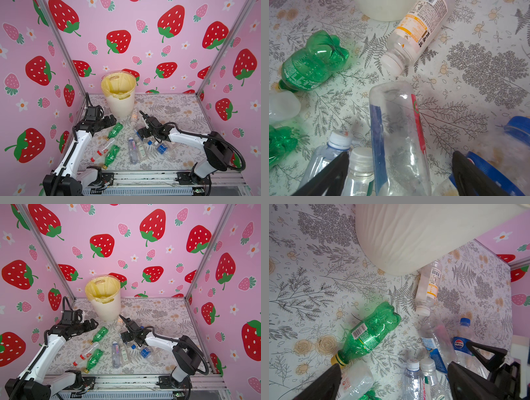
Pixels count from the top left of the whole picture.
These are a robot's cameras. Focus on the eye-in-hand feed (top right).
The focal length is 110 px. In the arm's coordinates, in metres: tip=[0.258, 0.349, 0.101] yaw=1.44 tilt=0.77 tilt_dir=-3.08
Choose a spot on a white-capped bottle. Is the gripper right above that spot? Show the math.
White-capped bottle: at (361, 157)
Where the gripper would land: (403, 152)
Error right in the image ≈ -0.061 m
Error up in the image ≈ -0.011 m
Image right, in the arm's axes = (cos(yaw), sin(yaw)) = (cos(1.44), sin(1.44)) = (0.130, 0.991)
Image up, in the arm's axes = (-sin(yaw), cos(yaw)) = (-0.991, 0.130)
Move = error right × image right + error up × image up = -0.061 × (0.130, 0.991) + (-0.011) × (-0.991, 0.130) = (0.003, -0.062) m
Target = tip + move = (0.258, 0.349) + (0.003, -0.062) = (0.261, 0.287) m
Length of the move = √(0.003² + (-0.062)²) = 0.062 m
Lined up (within 0.02 m)? 0.062 ≥ 0.02, so no
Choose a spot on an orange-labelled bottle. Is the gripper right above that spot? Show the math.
Orange-labelled bottle: at (416, 30)
Where the gripper would land: (403, 152)
Error right in the image ≈ 0.020 m
Error up in the image ≈ 0.151 m
Image right, in the arm's axes = (cos(yaw), sin(yaw)) = (cos(1.44), sin(1.44)) = (0.130, 0.991)
Image up, in the arm's axes = (-sin(yaw), cos(yaw)) = (-0.991, 0.130)
Move = error right × image right + error up × image up = 0.020 × (0.130, 0.991) + 0.151 × (-0.991, 0.130) = (-0.147, 0.039) m
Target = tip + move = (0.258, 0.349) + (-0.147, 0.039) = (0.111, 0.388) m
Length of the move = √((-0.147)² + 0.039²) = 0.152 m
Lined up (within 0.02 m)? 0.152 ≥ 0.02, so no
